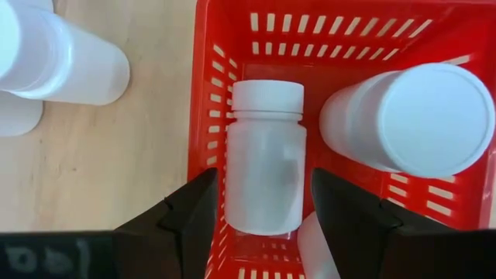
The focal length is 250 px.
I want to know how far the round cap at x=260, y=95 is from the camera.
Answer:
4.4 inches.
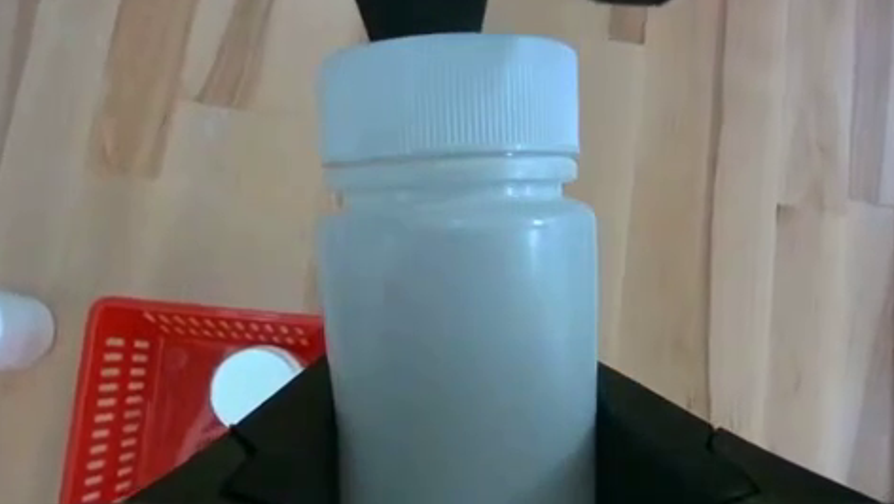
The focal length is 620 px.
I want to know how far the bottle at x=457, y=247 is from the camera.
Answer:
3.0 inches.
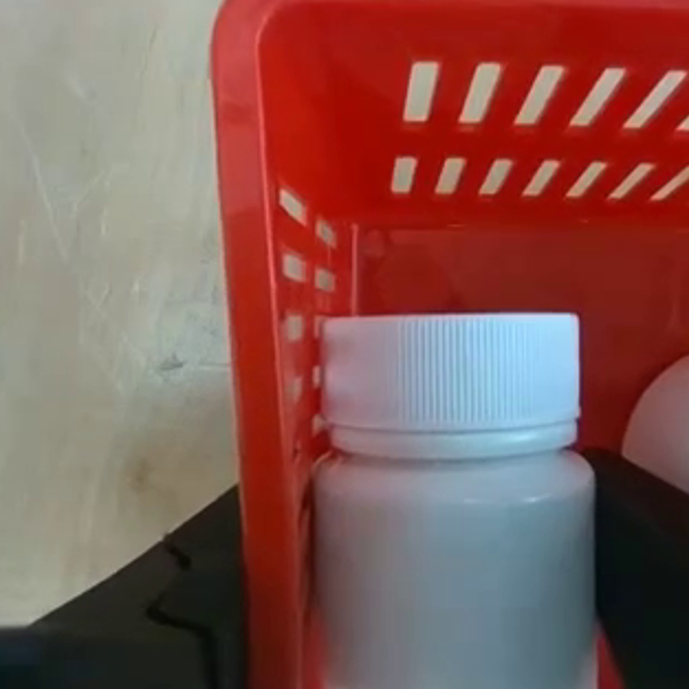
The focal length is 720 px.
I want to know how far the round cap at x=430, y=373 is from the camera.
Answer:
3.2 inches.
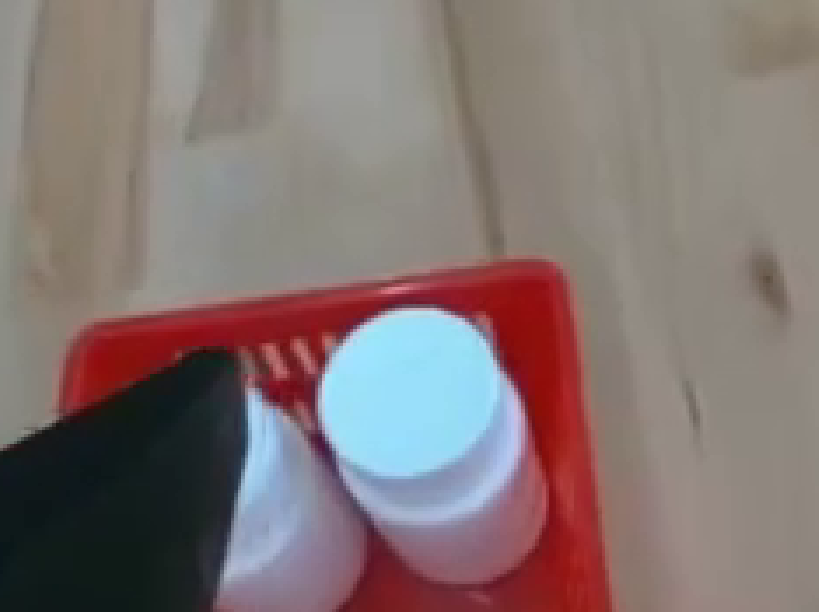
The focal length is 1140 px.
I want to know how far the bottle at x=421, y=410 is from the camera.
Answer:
8.6 inches.
